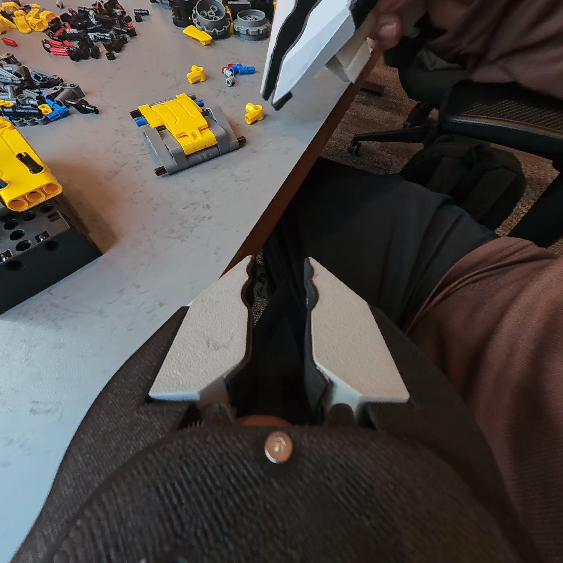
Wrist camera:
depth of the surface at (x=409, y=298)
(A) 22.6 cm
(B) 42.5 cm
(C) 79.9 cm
(A) 22.6 cm
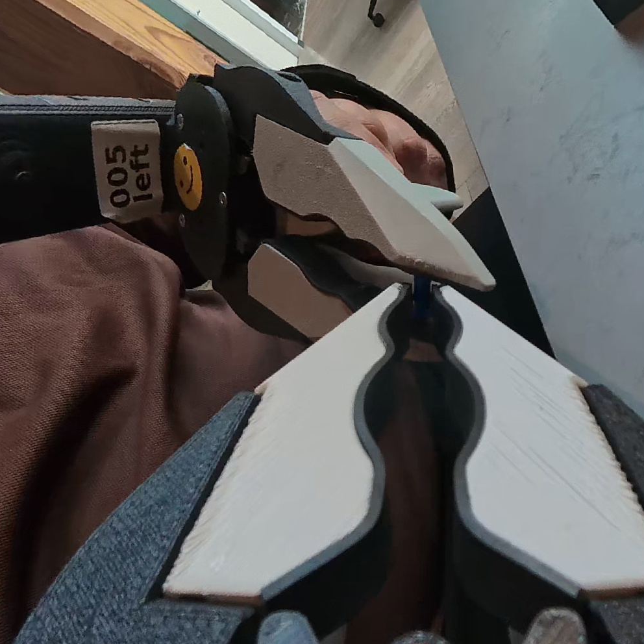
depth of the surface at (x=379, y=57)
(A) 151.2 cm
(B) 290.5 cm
(B) 290.5 cm
